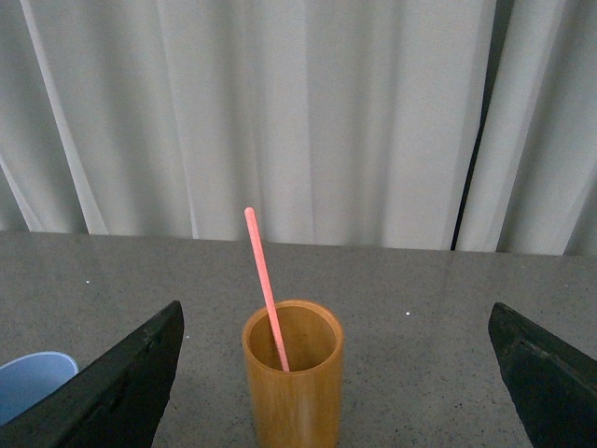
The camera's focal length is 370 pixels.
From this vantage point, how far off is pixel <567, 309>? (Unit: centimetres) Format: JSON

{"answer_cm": 49.5}

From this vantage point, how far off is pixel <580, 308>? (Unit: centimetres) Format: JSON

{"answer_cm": 49.7}

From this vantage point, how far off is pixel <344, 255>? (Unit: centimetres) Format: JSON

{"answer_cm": 61.1}

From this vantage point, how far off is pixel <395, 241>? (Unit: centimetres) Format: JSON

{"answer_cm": 63.1}

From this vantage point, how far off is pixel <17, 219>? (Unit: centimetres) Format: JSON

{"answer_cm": 69.4}

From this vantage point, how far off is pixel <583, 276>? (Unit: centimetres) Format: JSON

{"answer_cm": 55.4}

